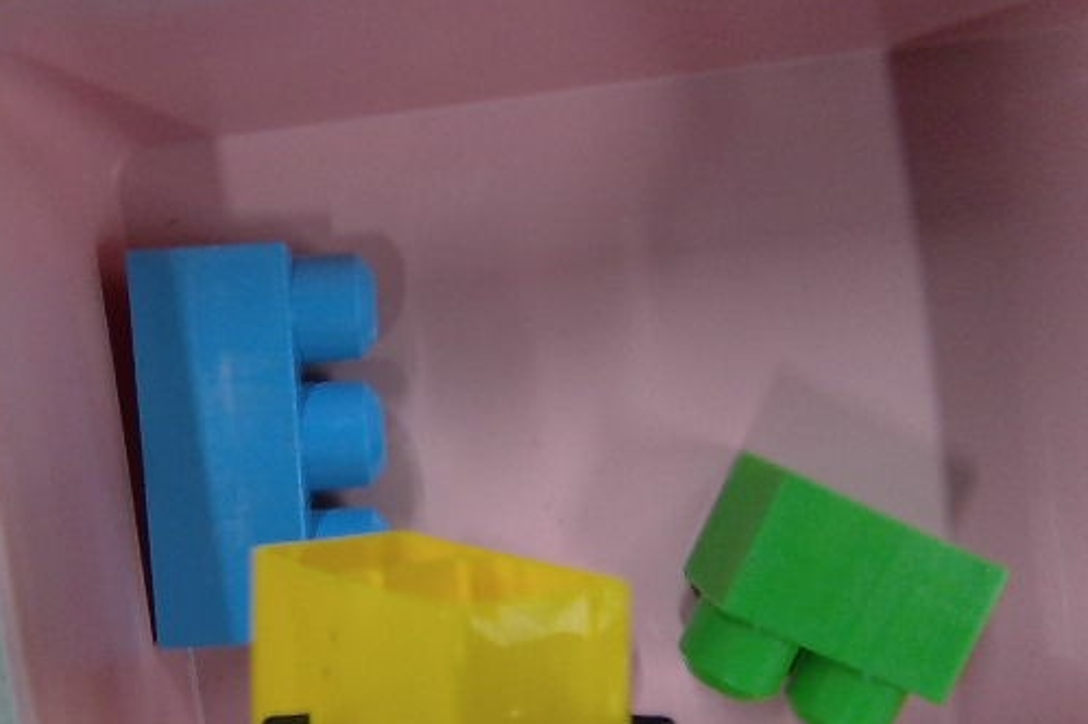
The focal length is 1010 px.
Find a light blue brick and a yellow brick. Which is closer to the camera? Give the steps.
Light blue brick: at (225, 441), depth ≈ 23.9 cm
Yellow brick: at (441, 712), depth ≈ 13.1 cm
Compare the depths: 13.1 < 23.9
Answer: yellow brick
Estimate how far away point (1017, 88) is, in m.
0.271
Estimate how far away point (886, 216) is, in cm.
27.3
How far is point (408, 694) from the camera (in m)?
0.135
